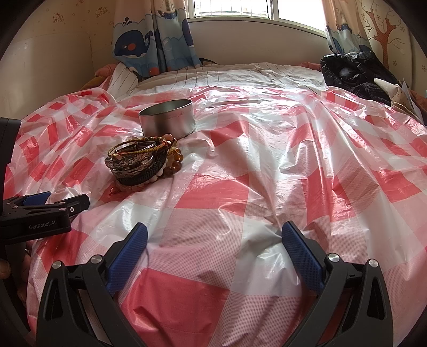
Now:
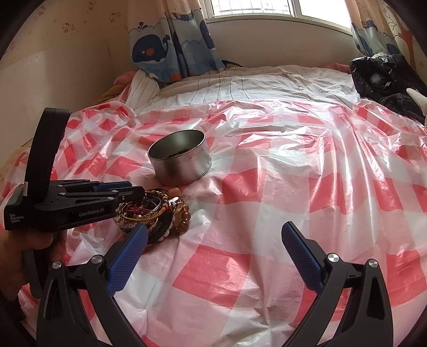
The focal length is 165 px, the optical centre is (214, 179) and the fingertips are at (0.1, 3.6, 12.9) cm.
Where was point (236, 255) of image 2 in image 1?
[234, 178]
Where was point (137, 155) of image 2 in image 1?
[124, 124]
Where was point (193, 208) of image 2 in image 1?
[185, 152]
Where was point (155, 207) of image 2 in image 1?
[150, 147]
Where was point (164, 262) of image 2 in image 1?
[161, 194]
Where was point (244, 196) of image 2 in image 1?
[232, 137]
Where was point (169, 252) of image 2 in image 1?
[165, 187]
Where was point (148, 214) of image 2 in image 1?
[143, 151]
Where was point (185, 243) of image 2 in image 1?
[181, 175]
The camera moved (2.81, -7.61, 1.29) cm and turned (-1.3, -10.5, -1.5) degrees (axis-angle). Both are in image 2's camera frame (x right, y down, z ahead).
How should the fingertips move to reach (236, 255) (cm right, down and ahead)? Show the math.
Match in image 1: (234, 178)
Lens distortion: too large to triangulate
Depth ≈ 14.2 cm
Right of the camera ≈ 2.1 cm
Down from the camera ≈ 7.2 cm
From the fingertips = (right, down, depth) − fingertips = (2.1, 7.2, 14.2) − (0.1, 3.6, 12.9) = (2.0, 3.6, 1.3) cm
Would the fingertips close on that exact spot? no
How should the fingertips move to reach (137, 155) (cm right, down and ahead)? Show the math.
Match in image 1: (124, 124)
Lens distortion: too large to triangulate
Depth ≈ 31.1 cm
Right of the camera ≈ -16.0 cm
Down from the camera ≈ -4.9 cm
From the fingertips = (right, down, depth) − fingertips = (-16.0, -4.9, 31.1) − (0.1, 3.6, 12.9) = (-16.1, -8.5, 18.2) cm
Would the fingertips close on that exact spot? no
